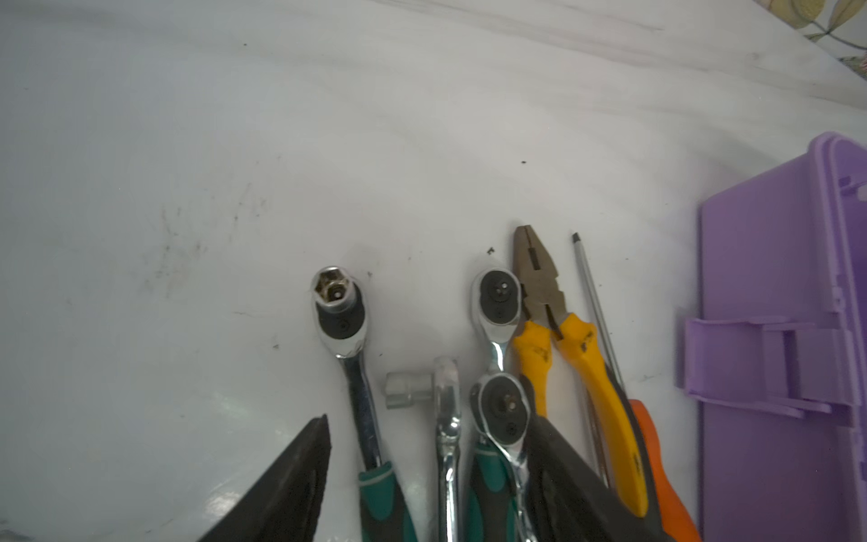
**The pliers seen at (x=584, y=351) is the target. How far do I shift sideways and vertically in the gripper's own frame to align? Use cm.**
8.6 centimeters to the right; 2.6 centimeters down.

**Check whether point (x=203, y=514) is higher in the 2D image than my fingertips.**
No.

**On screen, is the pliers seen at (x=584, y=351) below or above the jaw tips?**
Above.

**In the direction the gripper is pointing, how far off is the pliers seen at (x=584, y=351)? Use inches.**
2.6 inches.

